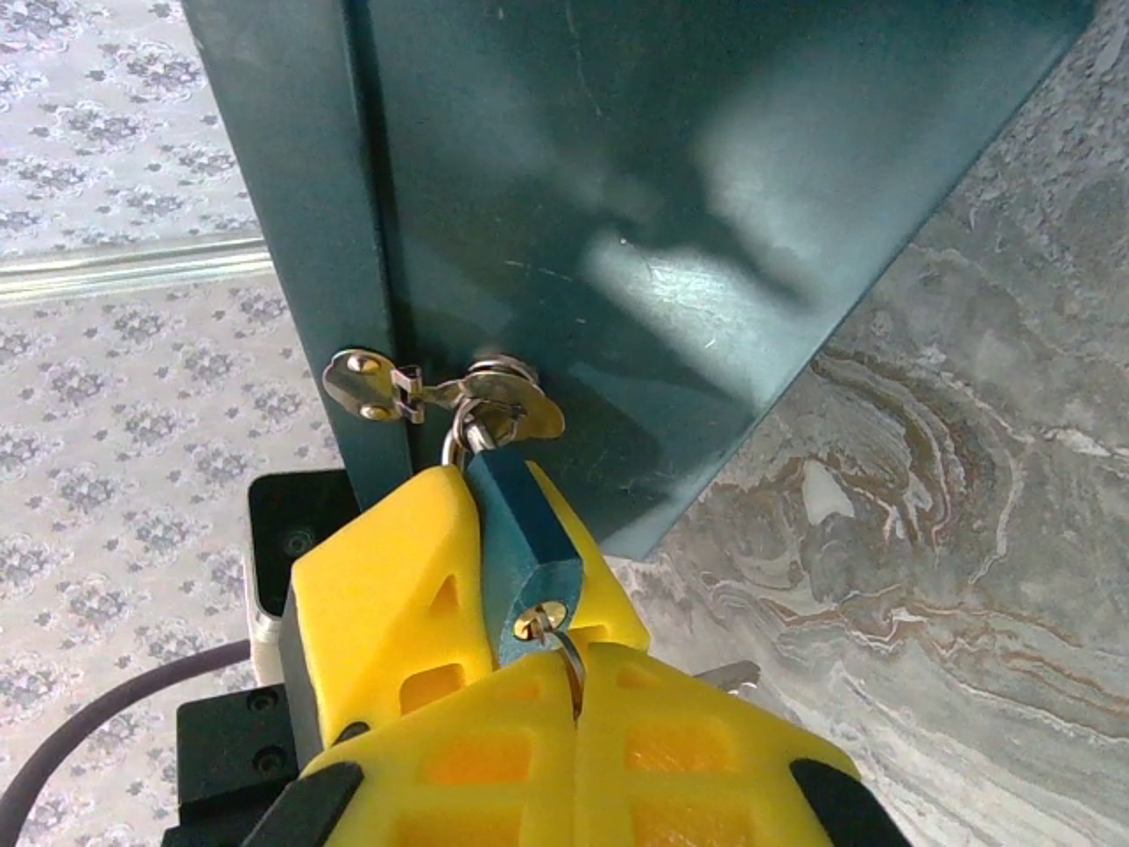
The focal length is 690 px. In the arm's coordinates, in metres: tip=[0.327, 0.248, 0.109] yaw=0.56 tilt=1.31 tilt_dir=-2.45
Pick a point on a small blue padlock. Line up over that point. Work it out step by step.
Small blue padlock: at (519, 530)
Spot straight below the gripper: (1104, 557)
Gap right in the picture ~ -0.016 m
Gap up in the picture ~ 0.016 m
Picture right, in the arm's axes = (cos(yaw), sin(yaw)) = (cos(0.56), sin(0.56)) = (0.847, 0.531)
Picture up, in the arm's axes = (-sin(yaw), cos(yaw)) = (-0.531, 0.847)
Move = gap right * picture right + gap up * picture up = -0.016 * (0.847, 0.531) + 0.016 * (-0.531, 0.847) = (-0.022, 0.005) m
New position = tip + move = (0.327, 0.248) + (-0.022, 0.005) = (0.305, 0.253) m
Length of the move = sqrt((-0.022)**2 + 0.005**2) = 0.023 m
Lined up before moving (within 0.02 m)? 0.023 >= 0.02, so no
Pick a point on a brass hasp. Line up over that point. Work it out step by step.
Brass hasp: at (380, 383)
Spot straight below the gripper: (1104, 557)
Gap right in the picture ~ -0.048 m
Gap up in the picture ~ 0.024 m
Picture right, in the arm's axes = (cos(yaw), sin(yaw)) = (cos(0.56), sin(0.56)) = (0.847, 0.531)
Picture up, in the arm's axes = (-sin(yaw), cos(yaw)) = (-0.531, 0.847)
Move = gap right * picture right + gap up * picture up = -0.048 * (0.847, 0.531) + 0.024 * (-0.531, 0.847) = (-0.053, -0.005) m
New position = tip + move = (0.327, 0.248) + (-0.053, -0.005) = (0.274, 0.243) m
Length of the move = sqrt((-0.053)**2 + (-0.005)**2) = 0.053 m
Lined up before moving (within 0.02 m)? 0.053 >= 0.02, so no
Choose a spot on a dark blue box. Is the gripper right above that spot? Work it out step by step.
Dark blue box: at (704, 212)
Spot straight below the gripper: (1104, 557)
Gap right in the picture ~ -0.024 m
Gap up in the picture ~ 0.055 m
Picture right, in the arm's axes = (cos(yaw), sin(yaw)) = (cos(0.56), sin(0.56)) = (0.847, 0.531)
Picture up, in the arm's axes = (-sin(yaw), cos(yaw)) = (-0.531, 0.847)
Move = gap right * picture right + gap up * picture up = -0.024 * (0.847, 0.531) + 0.055 * (-0.531, 0.847) = (-0.050, 0.034) m
New position = tip + move = (0.327, 0.248) + (-0.050, 0.034) = (0.277, 0.282) m
Length of the move = sqrt((-0.050)**2 + 0.034**2) = 0.060 m
Lined up (within 0.02 m)? 0.060 >= 0.02, so no
